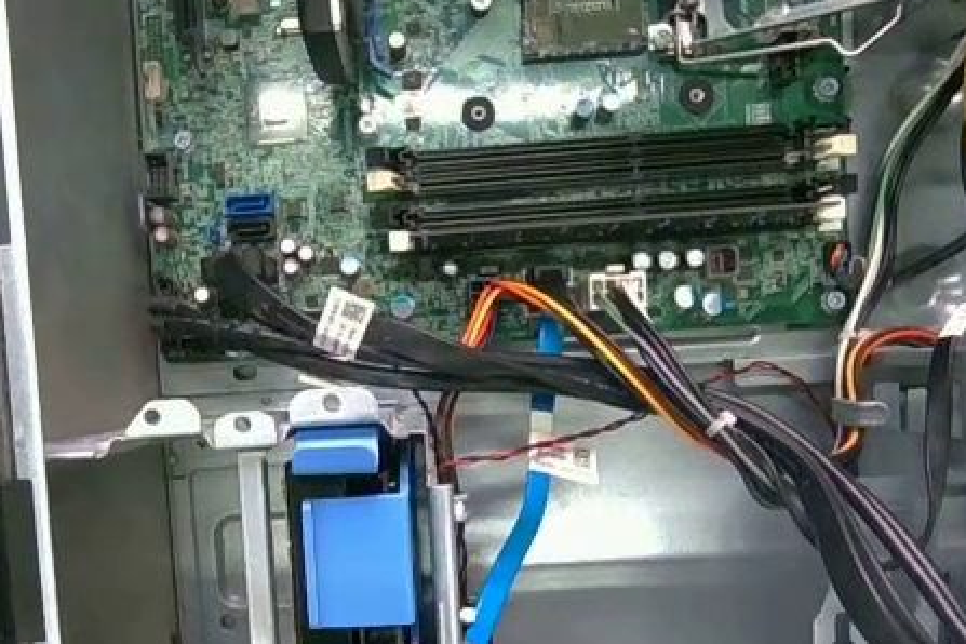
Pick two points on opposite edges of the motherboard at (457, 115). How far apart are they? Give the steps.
Real size ≈ 24.6 cm
Edge pixels: (141, 115), (846, 115)
Size in pixels = 846 - 141 = 705 px
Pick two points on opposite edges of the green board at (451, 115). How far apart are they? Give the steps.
Real size ≈ 24.5 cm
Edge pixels: (143, 115), (846, 115)
Size in pixels = 846 - 143 = 703 px
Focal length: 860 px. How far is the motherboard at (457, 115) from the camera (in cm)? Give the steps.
Distance from the camera = focal length · real size / size in pixels = 860 · 24.6 / 705 = 30.0 cm
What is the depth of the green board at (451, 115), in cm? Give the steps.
Distance from the camera = focal length · real size / size in pixels = 860 · 24.5 / 703 = 30.0 cm
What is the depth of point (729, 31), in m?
0.28
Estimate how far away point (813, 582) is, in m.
0.32
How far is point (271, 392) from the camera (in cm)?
32.5
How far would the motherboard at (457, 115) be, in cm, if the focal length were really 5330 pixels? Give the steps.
Distance from the camera = focal length · real size / size in pixels = 5330 · 24.6 / 705 = 186.0 cm
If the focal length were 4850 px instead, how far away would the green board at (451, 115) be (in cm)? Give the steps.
Distance from the camera = focal length · real size / size in pixels = 4850 · 24.5 / 703 = 169.0 cm
